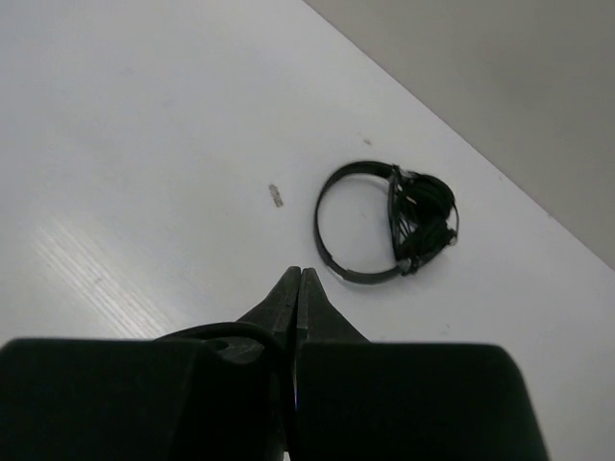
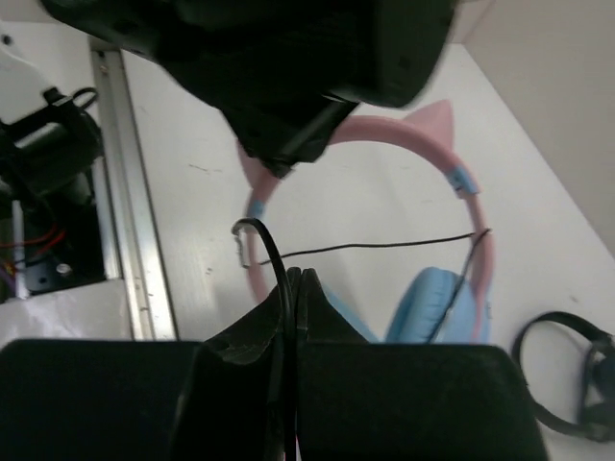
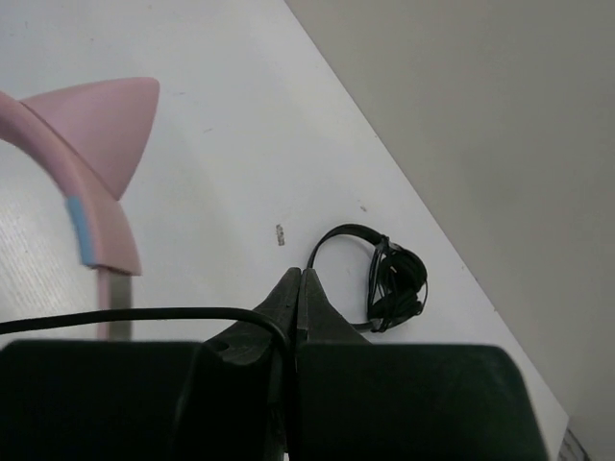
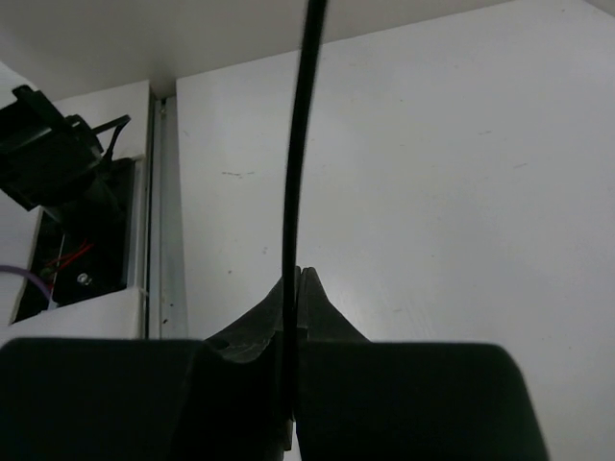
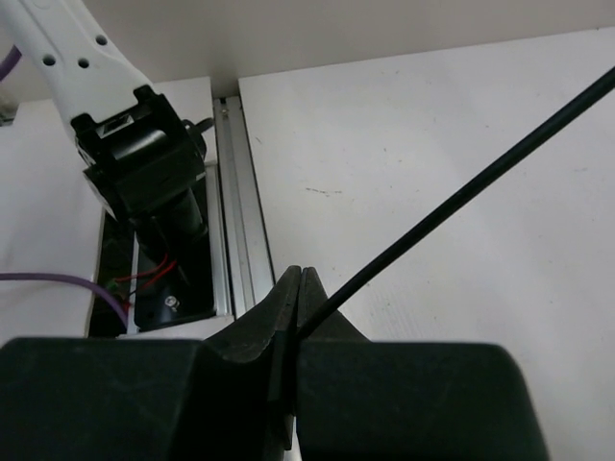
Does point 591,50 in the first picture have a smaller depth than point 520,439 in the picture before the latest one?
No.
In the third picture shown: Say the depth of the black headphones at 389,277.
51.2 cm.
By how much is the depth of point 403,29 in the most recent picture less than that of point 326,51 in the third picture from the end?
13.2 cm.
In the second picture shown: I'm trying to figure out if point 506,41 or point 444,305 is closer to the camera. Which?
Point 444,305.
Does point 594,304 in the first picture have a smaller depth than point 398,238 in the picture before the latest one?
No.
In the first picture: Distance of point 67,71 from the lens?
43.2 cm.
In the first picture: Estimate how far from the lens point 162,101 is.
45.5 cm.
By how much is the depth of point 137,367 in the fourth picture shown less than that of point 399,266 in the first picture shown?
38.3 cm.
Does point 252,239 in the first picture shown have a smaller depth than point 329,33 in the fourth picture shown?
Yes.
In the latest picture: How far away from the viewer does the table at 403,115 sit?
50.7 cm.
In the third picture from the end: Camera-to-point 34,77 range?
41.9 cm.
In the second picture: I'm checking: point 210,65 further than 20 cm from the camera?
No.
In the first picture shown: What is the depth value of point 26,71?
41.7 cm.
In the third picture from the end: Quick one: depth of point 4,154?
37.4 cm.
